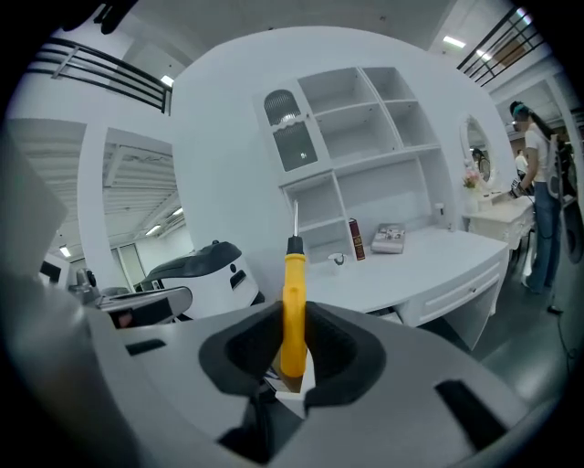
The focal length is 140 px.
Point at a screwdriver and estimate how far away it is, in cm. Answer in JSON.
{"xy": [291, 312], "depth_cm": 10.1}
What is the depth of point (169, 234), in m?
3.899
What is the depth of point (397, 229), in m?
0.730
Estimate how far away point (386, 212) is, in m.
0.851
